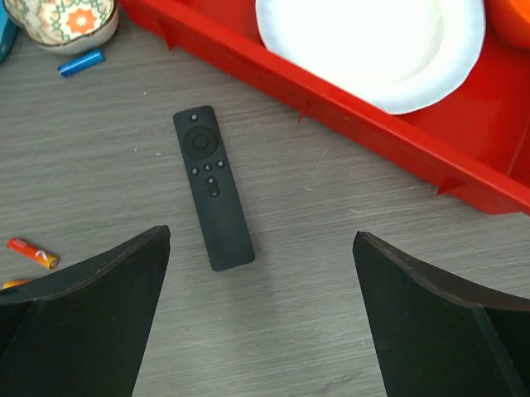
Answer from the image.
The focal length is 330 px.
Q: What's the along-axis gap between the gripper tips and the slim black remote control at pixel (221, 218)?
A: Something like 3.3 inches.
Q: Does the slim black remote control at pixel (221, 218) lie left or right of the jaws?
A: Left, as far as I can tell.
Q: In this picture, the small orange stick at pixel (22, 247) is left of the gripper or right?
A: I'd say left.
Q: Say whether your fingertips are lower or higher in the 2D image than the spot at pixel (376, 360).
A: The fingertips are higher in the 2D image.
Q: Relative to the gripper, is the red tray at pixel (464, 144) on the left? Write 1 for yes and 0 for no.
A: 0
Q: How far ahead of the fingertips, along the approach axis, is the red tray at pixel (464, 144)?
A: About 6.2 inches, forward only.
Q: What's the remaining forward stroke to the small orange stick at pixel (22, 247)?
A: Still 2.3 inches.
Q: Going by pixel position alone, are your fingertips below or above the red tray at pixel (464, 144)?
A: In the image, the fingertips are below the red tray at pixel (464, 144).
